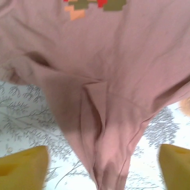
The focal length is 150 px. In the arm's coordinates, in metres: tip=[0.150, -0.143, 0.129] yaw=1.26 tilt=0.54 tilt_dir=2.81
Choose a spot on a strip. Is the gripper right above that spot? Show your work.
Strip: pixel (107, 150)
Spot straight below the gripper: (101, 128)
Gap right in the picture ≈ 0.006 m
Gap up in the picture ≈ -0.029 m
Picture right, in the arm's axes = (cos(yaw), sin(yaw)) = (cos(1.26), sin(1.26)) = (0.306, 0.952)
Picture up, in the arm's axes = (-sin(yaw), cos(yaw)) = (-0.952, 0.306)
Move = gap right · picture right + gap up · picture up = 0.006 · (0.306, 0.952) + (-0.029) · (-0.952, 0.306) = (0.029, -0.003) m
Target = tip + move = (0.150, -0.143) + (0.029, -0.003) = (0.179, -0.146) m
Length of the move = √(0.029² + (-0.003)²) = 0.029 m
Lined up (within 0.02 m)? 0.029 ≥ 0.02, so no
